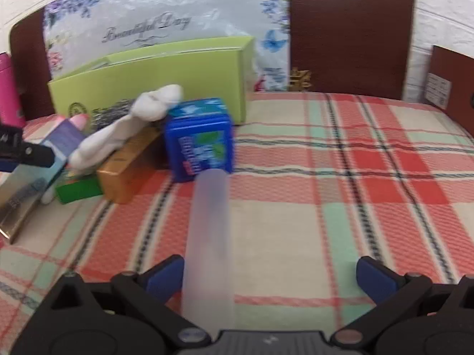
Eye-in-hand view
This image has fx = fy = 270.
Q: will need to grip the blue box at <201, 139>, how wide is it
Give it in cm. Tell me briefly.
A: roughly 5.4cm
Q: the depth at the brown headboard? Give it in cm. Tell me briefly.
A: 35.2cm from the camera.
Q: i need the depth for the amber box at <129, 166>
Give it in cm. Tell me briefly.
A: Looks like 19.3cm.
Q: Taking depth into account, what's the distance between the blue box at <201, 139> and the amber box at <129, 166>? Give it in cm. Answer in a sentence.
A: I get 6.3cm.
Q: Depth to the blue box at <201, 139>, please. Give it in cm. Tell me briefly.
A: About 19.9cm from the camera.
